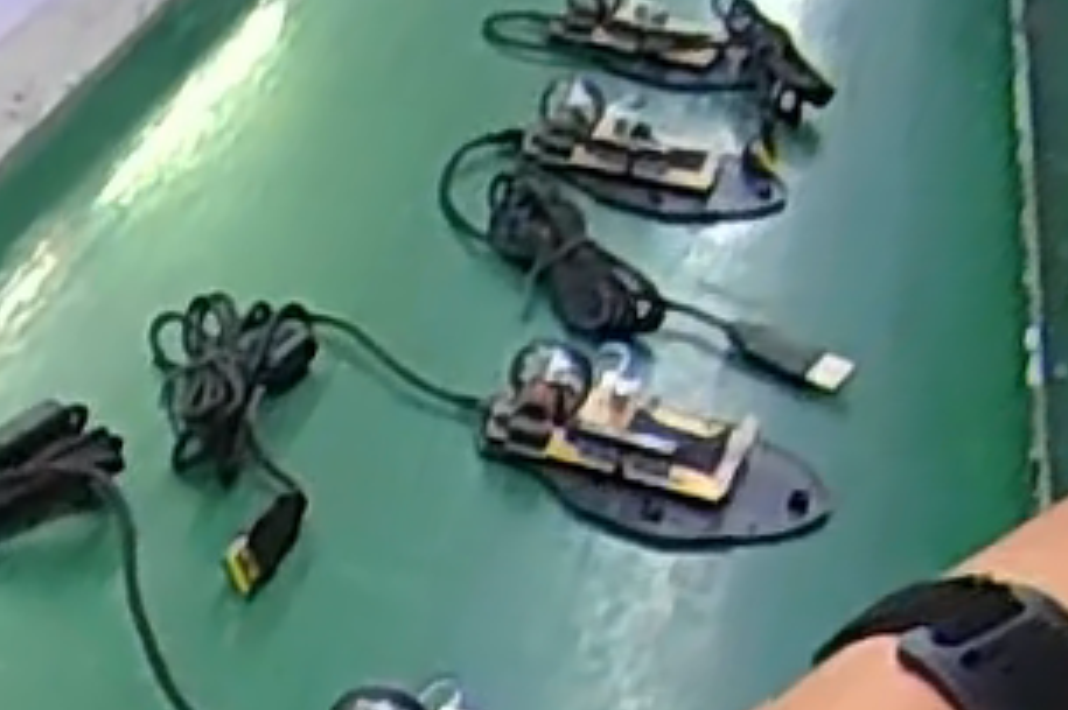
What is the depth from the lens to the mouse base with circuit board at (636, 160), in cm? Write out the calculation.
Edges: (534, 115), (782, 210)
Physical span across the view: about 10.7 cm
Apparent span = sqrt((782 - 534)^2 + (210 - 115)^2) = 266 px
Focal length: about 2000 px
Distance from the camera = focal length * physical span / apparent span = 2000 * 10.7 / 266 = 80.5 cm
